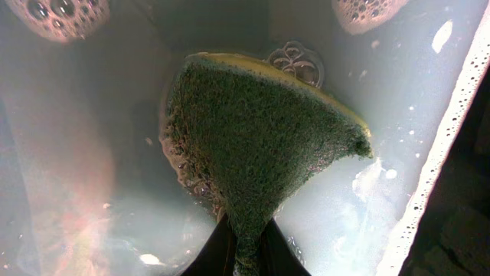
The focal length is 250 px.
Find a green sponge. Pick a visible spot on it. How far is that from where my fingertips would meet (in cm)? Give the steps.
Where the fingertips would meet: pixel (244, 226), depth ≈ 9.5 cm
Green sponge: pixel (257, 131), depth ≈ 7.7 cm
Forward = object depth - fingertip depth = 7.7 - 9.5 = -1.8 cm
Right of the fingertips ≈ 0.4 cm
Down from the fingertips ≈ -3.6 cm
Total distance = √(forward² + right² + down²) = √((-1.8)² + 0.4² + (-3.6)²) = 4.0 cm
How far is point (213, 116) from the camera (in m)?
0.08
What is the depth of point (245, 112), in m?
0.08
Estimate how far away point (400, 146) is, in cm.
9.6
